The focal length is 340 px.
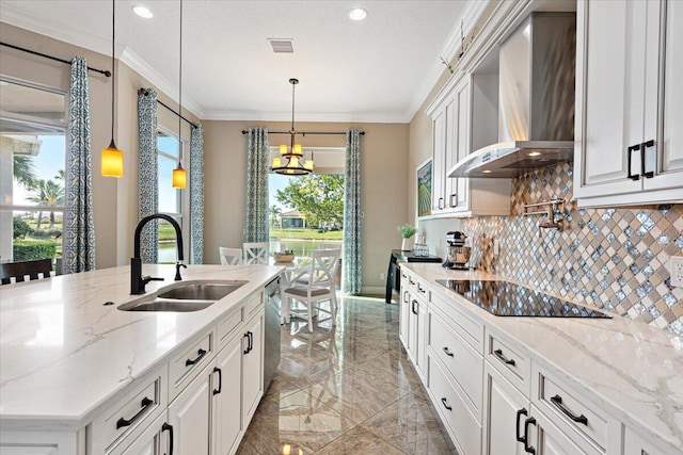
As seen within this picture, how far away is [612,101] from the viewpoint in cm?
116

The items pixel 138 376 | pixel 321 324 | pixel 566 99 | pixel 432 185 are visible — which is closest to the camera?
pixel 138 376

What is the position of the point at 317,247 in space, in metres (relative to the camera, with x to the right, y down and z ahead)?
(-0.45, 0.38, 6.37)

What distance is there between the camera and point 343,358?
320 centimetres

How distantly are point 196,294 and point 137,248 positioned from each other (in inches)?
23.3

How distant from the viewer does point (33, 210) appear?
3.47 meters

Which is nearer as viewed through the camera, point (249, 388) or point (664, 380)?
point (664, 380)

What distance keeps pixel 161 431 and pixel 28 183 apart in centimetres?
376

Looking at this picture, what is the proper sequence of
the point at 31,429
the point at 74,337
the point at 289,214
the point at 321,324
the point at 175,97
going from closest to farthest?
the point at 31,429 < the point at 74,337 < the point at 321,324 < the point at 175,97 < the point at 289,214

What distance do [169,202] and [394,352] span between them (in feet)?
13.5

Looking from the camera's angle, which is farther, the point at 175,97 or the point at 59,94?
the point at 175,97

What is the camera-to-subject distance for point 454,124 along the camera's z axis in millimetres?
2697

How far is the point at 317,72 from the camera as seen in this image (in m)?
4.30

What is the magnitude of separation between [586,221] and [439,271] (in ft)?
4.37

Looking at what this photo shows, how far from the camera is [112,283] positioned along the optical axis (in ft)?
6.54

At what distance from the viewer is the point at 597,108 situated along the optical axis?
1.23 m

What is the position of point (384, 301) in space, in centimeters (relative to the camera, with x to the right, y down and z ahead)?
(71, 120, 554)

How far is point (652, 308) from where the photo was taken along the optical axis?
129 cm

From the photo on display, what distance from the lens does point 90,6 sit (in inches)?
120

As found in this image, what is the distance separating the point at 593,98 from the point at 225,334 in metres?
1.78

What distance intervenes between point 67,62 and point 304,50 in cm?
241

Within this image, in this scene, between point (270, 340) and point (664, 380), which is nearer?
point (664, 380)

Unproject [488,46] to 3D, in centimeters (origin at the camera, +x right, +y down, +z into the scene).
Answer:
(88, -109, 204)
